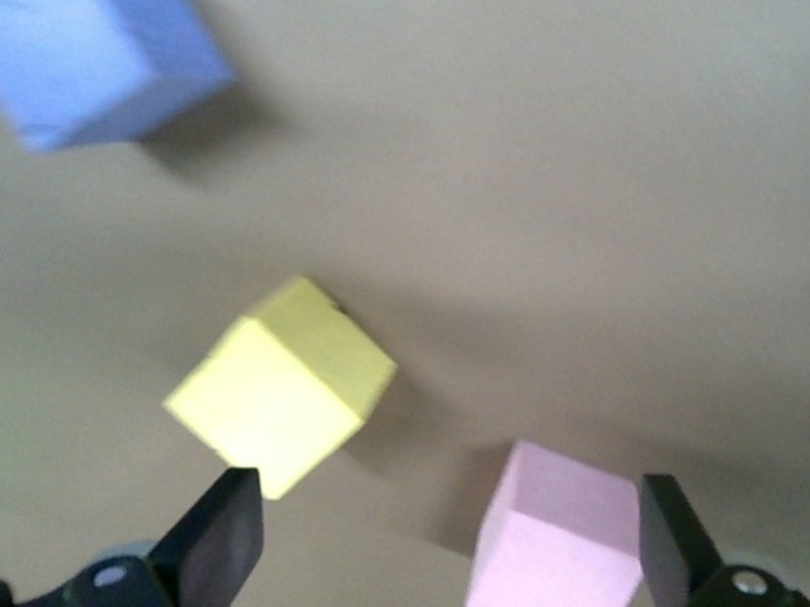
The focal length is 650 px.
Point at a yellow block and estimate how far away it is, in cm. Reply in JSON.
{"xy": [280, 388], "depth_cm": 25.8}
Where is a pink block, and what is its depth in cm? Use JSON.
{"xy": [558, 554], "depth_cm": 26.1}
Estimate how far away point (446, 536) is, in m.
0.336
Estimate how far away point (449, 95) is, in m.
0.277
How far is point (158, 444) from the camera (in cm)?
33.9
